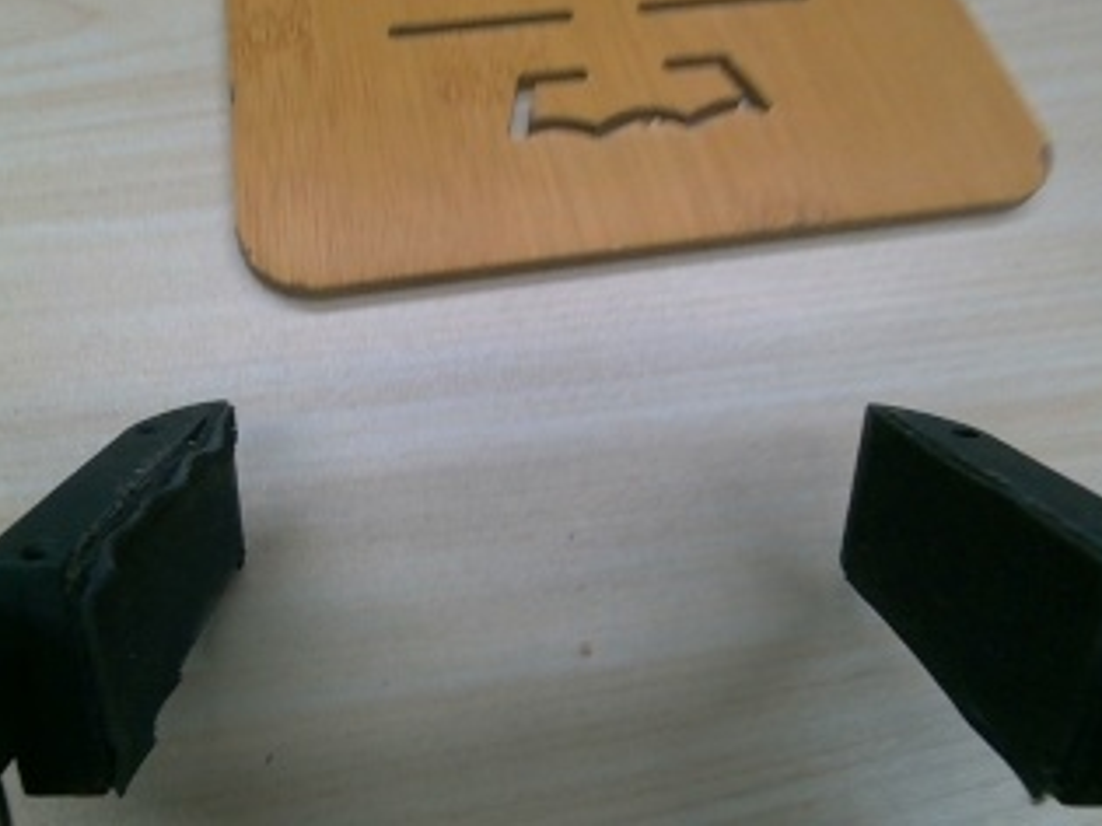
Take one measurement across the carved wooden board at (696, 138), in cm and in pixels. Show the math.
Actual size ~ 14.4 cm
Edges: (236, 138), (1040, 138)
Apparent size = 1040 - 236 = 804 px
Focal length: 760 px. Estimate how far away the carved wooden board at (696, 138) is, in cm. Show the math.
Depth = focal length * actual size / apparent size = 760 * 14.4 / 804 = 13.6 cm
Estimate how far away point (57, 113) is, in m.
0.134
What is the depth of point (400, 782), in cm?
9.4
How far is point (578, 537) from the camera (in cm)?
10.7
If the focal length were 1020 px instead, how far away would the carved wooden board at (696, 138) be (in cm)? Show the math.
Depth = focal length * actual size / apparent size = 1020 * 14.4 / 804 = 18.3 cm
